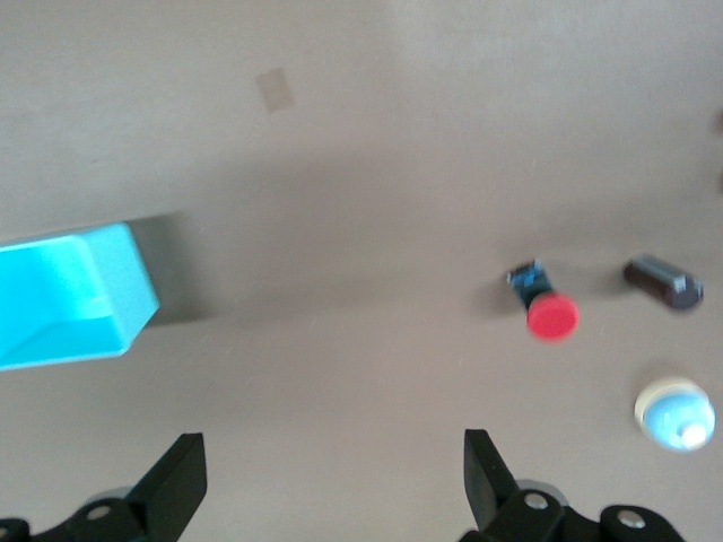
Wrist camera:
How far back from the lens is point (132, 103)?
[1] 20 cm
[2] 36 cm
2

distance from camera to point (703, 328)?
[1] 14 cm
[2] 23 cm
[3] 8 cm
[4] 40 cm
4

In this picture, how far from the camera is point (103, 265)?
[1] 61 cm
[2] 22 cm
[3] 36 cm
3

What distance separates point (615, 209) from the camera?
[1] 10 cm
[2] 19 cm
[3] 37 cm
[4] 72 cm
3

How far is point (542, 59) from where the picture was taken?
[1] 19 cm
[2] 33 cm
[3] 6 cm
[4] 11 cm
2

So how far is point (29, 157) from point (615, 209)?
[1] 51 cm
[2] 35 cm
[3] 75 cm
1

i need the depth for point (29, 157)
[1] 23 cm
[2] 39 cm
2

